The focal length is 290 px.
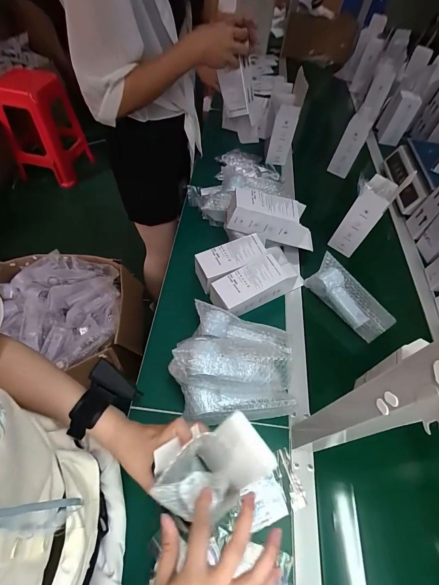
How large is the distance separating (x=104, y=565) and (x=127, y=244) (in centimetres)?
176.1

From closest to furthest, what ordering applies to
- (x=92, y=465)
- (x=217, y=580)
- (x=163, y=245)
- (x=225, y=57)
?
(x=217, y=580) < (x=92, y=465) < (x=225, y=57) < (x=163, y=245)

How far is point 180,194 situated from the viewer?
4.131 feet

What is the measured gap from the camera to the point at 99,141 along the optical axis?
183.6cm

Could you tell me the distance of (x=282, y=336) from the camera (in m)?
0.57

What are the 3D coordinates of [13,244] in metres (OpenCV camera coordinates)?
(-1.331, -0.307, 1.881)

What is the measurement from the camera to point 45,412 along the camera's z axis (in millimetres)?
362

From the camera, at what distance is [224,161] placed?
0.98 m

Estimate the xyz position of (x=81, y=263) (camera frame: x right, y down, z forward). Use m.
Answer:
(-0.540, -0.113, 1.141)

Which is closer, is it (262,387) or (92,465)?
(92,465)

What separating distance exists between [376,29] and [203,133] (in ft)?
2.91

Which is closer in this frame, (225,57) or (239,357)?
(239,357)

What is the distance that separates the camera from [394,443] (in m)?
0.77

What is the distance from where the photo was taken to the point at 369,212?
689 mm

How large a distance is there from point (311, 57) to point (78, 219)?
1614 millimetres

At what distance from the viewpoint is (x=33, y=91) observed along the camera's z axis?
152.6cm

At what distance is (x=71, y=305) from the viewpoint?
1049mm

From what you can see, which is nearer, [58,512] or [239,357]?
[58,512]

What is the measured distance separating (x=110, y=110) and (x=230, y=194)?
33.8 centimetres

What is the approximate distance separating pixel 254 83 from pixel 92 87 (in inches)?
41.75

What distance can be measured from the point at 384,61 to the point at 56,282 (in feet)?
4.68

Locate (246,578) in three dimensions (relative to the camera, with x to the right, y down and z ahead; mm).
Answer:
(24, 248, 253)

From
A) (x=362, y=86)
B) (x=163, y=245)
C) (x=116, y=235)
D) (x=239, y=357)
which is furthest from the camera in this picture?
(x=116, y=235)
